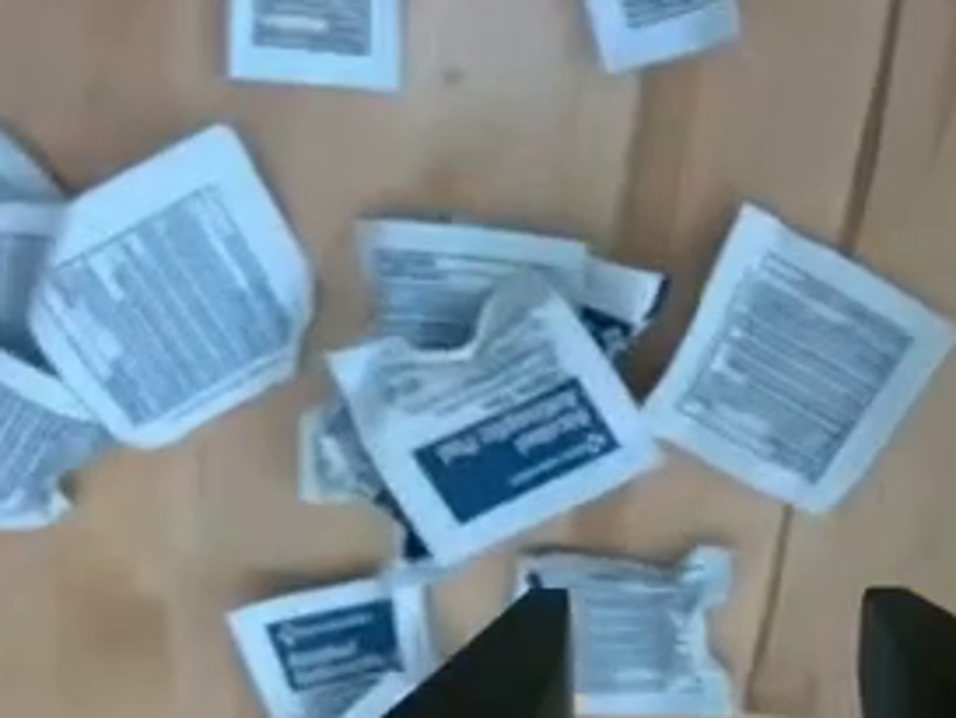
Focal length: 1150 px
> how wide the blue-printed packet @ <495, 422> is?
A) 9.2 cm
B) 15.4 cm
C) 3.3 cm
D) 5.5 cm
D) 5.5 cm
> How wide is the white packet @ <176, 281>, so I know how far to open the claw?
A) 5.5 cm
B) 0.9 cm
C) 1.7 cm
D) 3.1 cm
A) 5.5 cm
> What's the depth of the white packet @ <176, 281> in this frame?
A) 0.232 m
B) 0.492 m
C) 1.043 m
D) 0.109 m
A) 0.232 m
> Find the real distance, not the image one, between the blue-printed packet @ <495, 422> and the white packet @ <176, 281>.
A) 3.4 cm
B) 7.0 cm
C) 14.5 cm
B) 7.0 cm
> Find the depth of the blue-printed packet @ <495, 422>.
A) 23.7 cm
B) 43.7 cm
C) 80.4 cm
A) 23.7 cm
